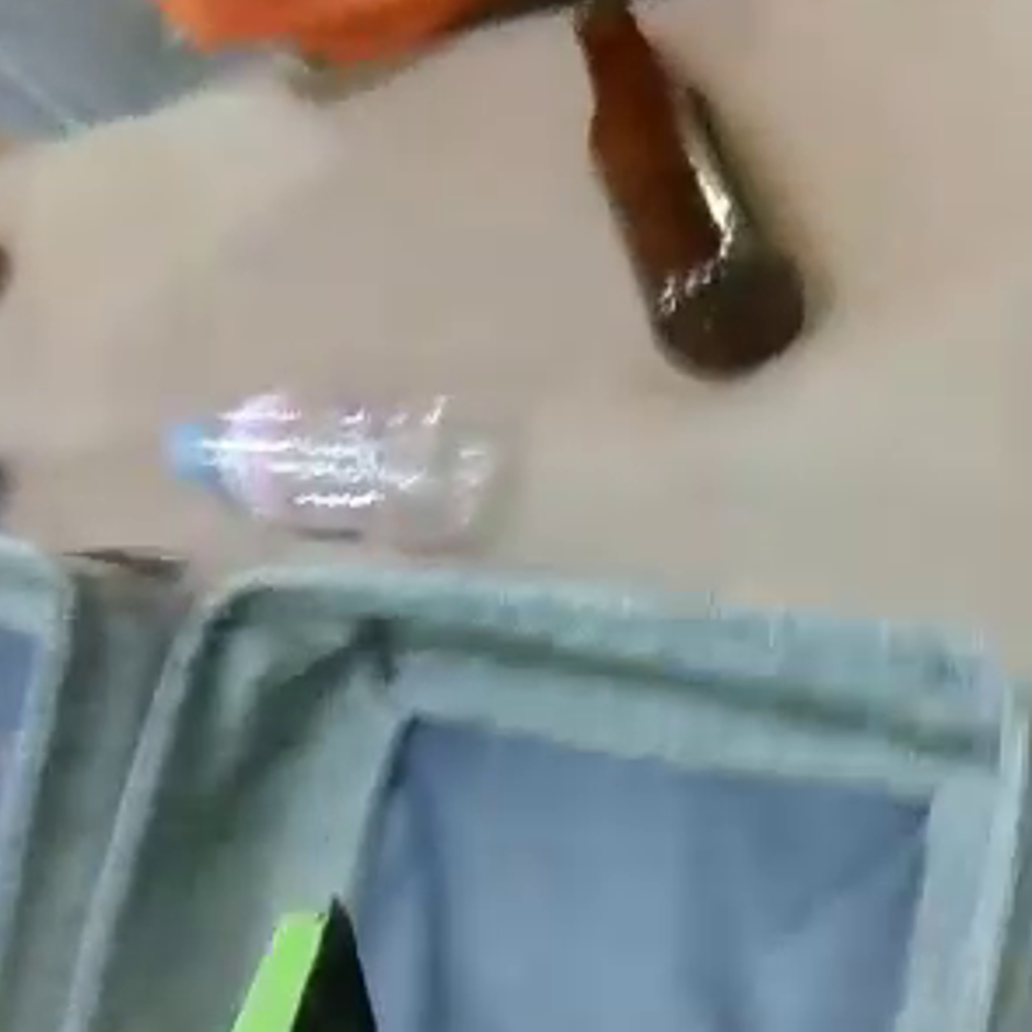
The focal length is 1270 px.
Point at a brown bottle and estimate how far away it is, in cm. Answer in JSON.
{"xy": [722, 292], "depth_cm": 40.4}
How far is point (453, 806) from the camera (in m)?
0.427
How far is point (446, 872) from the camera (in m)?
0.420
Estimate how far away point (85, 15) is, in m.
1.934
